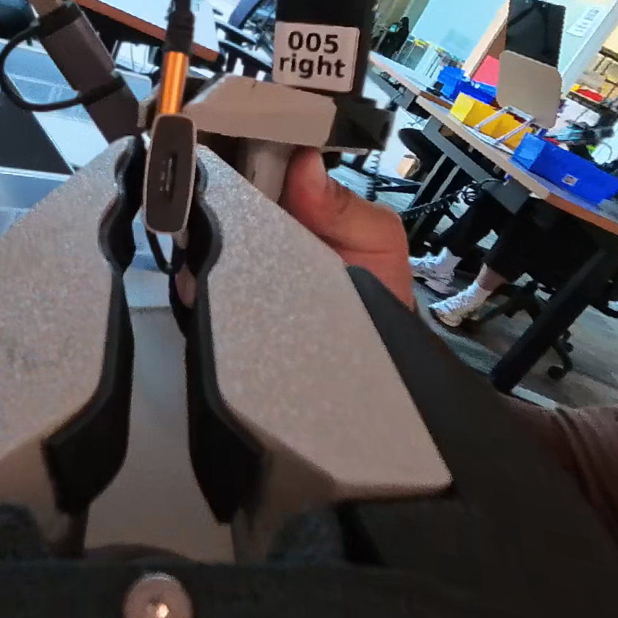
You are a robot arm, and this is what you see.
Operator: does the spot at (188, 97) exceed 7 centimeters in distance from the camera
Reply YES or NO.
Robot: YES
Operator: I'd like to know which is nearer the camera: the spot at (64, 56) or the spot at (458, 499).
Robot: spot at (458, 499)
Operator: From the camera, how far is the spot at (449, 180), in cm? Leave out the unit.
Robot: 309.5
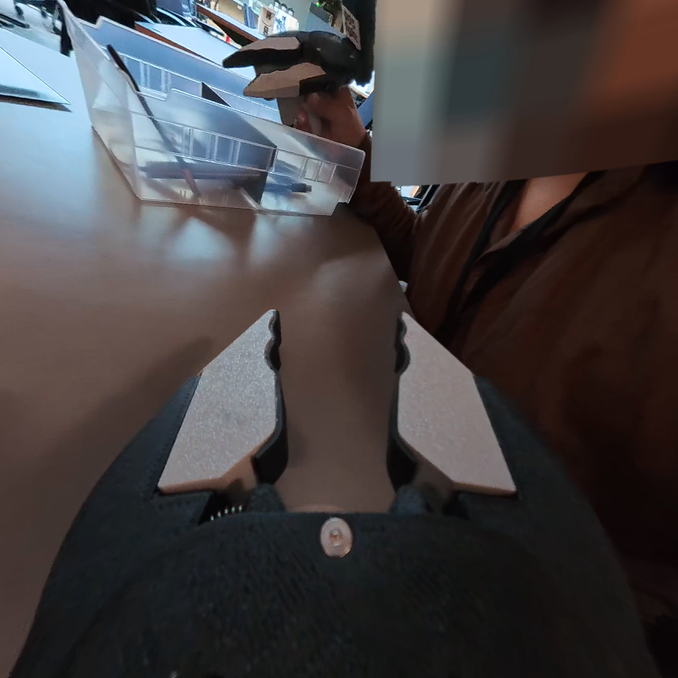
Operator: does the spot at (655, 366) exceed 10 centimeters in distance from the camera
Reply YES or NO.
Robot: YES
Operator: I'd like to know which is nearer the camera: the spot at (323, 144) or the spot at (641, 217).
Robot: spot at (641, 217)
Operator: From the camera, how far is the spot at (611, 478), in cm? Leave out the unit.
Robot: 23.0
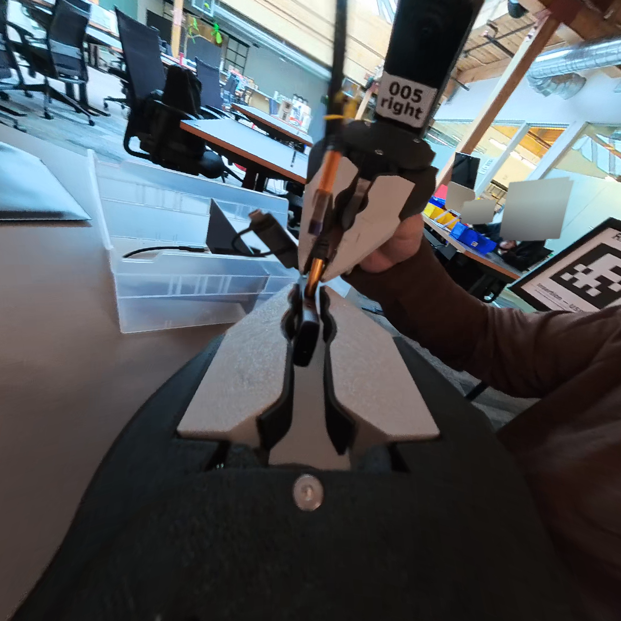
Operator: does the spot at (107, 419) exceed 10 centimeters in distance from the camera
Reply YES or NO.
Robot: YES
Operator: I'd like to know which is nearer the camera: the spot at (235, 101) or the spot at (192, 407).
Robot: spot at (192, 407)
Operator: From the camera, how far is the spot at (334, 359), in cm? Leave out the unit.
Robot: 8.6
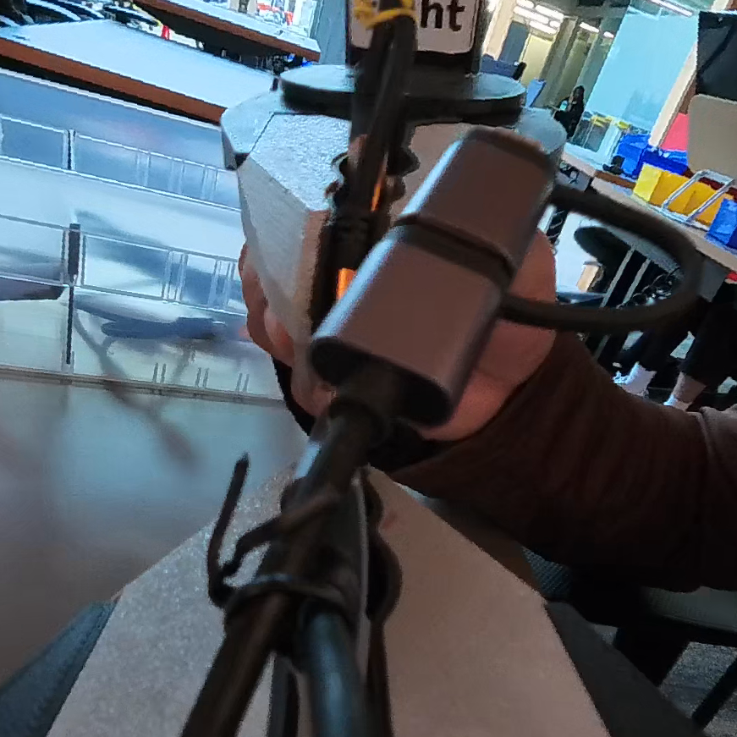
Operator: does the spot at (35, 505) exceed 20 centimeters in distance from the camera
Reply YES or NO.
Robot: YES
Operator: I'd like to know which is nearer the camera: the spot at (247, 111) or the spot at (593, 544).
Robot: spot at (247, 111)
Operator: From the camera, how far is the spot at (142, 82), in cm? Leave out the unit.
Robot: 160.2
